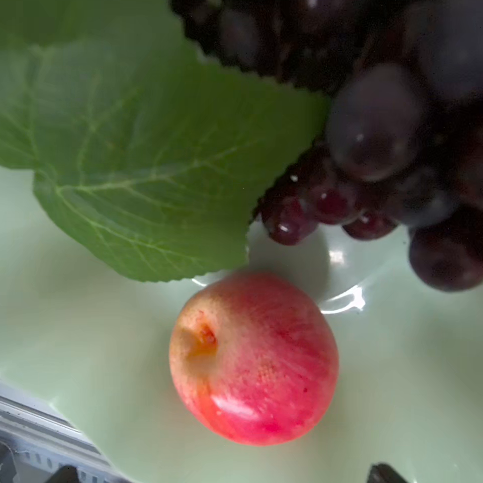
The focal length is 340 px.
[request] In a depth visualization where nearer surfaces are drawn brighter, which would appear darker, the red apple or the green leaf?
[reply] the red apple
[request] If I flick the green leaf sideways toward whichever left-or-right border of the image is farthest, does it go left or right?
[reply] right
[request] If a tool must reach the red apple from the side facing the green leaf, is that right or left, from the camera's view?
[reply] left
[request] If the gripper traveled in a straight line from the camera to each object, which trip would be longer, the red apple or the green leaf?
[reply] the red apple
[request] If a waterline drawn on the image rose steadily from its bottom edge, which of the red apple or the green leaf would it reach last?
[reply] the green leaf
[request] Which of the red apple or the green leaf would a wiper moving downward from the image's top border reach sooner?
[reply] the green leaf
